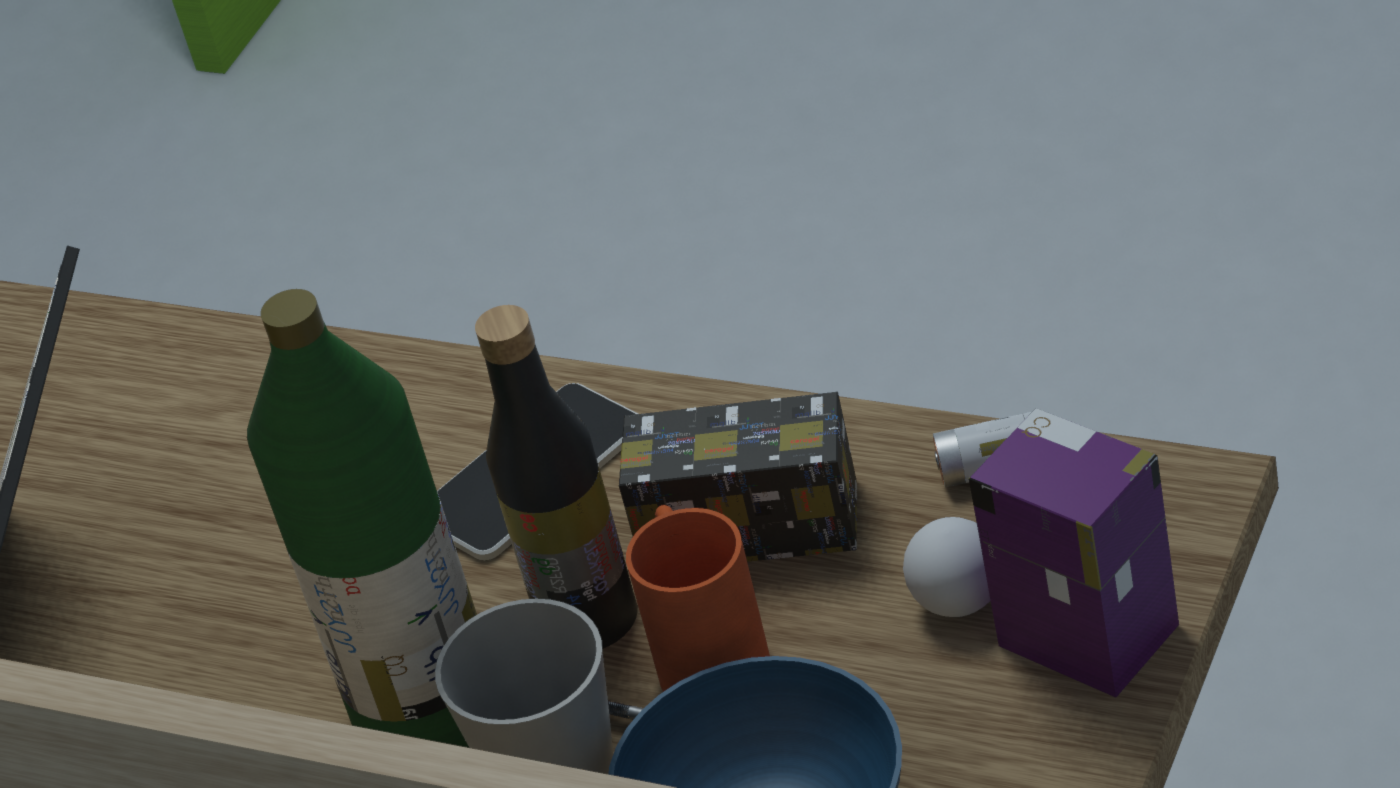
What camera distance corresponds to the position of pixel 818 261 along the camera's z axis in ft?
10.822

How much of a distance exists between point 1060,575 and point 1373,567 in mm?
1092

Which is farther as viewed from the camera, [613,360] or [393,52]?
[393,52]

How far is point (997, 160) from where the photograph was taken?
3.364m

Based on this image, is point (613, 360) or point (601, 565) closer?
point (601, 565)

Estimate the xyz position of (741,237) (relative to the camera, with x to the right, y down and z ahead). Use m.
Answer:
(0.041, -0.154, 3.347)

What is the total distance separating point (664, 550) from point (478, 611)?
15.4 centimetres

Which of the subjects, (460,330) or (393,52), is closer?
(460,330)

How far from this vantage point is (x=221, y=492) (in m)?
2.148

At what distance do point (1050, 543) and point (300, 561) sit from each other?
1.330 feet

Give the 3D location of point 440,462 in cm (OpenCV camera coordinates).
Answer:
(-16.2, 4.3, 213.1)

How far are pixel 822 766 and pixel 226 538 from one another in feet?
1.476

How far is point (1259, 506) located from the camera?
6.503 ft

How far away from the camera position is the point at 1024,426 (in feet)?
6.107

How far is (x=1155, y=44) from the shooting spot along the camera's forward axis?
3.456m

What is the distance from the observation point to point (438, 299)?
3.362 m

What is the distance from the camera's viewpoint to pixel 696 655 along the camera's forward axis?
1901mm
